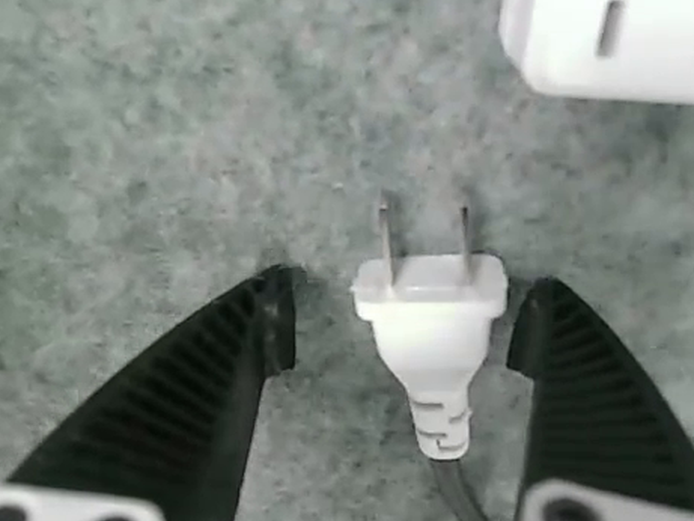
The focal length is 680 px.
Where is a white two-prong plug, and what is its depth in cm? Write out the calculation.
Pixel: (429, 306)
Edges: (356, 308), (488, 344)
Size in pixels = sqrt((488 - 356)^2 + (344 - 308)^2) = 137 px
True size ≈ 2.6 cm
Distance = focal length * true size / size in pixels = 680 * 2.6 / 137 = 12.9 cm
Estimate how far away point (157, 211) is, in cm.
12.4
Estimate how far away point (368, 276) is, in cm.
12.7
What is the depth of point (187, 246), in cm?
12.7
